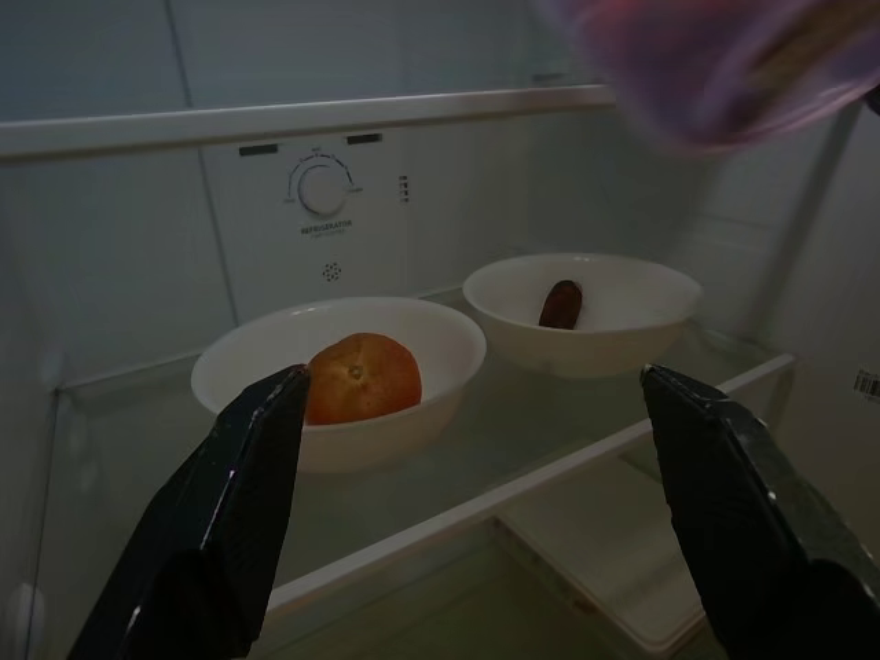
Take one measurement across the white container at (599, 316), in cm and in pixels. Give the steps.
Actual size ≈ 13.1 cm
Edges: (479, 316), (689, 316)
Apparent size = 689 - 479 = 210 px
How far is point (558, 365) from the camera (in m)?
0.346
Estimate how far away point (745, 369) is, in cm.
40.1
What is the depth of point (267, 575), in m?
0.078
